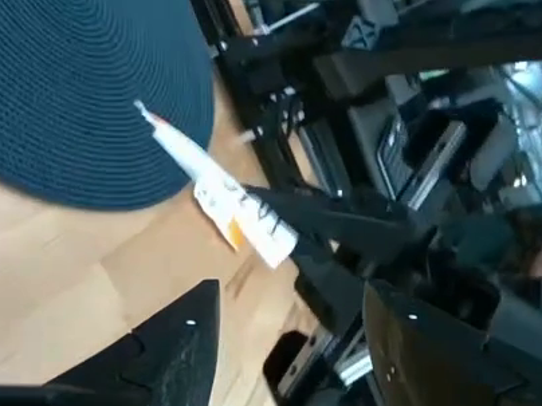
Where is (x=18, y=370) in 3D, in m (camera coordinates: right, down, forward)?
(-0.134, 0.089, 0.216)

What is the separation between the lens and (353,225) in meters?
0.204

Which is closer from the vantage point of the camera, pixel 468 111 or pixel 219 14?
pixel 468 111

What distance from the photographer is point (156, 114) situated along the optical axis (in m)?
0.388

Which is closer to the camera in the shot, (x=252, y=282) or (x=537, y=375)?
(x=537, y=375)

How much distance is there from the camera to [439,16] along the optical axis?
42.2cm

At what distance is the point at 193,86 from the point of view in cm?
46.0

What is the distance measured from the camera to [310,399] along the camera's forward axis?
220 millimetres

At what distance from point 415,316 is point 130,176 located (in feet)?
0.952

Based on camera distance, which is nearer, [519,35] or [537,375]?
[537,375]

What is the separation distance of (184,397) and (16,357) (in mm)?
204

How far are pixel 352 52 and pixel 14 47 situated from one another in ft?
1.040

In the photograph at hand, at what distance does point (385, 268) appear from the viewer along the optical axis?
0.212 m

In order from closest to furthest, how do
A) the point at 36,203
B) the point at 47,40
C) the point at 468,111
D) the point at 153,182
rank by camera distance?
the point at 468,111 < the point at 36,203 < the point at 47,40 < the point at 153,182

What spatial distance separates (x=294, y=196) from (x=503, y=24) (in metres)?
0.289

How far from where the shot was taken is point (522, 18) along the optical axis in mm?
373

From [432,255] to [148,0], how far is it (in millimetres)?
369

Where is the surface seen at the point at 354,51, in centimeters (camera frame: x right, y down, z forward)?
(8.5, -15.5, 46.0)

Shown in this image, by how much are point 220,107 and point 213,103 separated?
2.3 cm

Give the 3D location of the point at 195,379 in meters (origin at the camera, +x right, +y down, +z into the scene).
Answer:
(-0.013, 0.030, 0.072)

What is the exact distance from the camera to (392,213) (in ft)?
0.695

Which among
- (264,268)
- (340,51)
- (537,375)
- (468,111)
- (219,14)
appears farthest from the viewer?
(219,14)

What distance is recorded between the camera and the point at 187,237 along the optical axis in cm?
38.2
